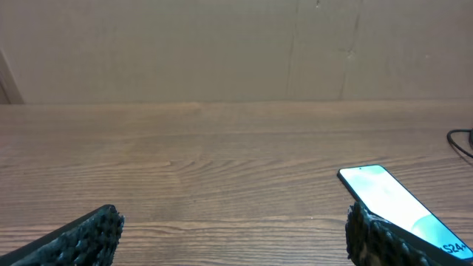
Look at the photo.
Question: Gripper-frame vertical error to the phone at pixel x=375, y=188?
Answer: Down 14.4 centimeters.

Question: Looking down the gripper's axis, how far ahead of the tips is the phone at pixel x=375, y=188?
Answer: 19.6 centimeters.

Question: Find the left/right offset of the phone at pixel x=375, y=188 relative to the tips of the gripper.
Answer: Right 19.4 centimeters.

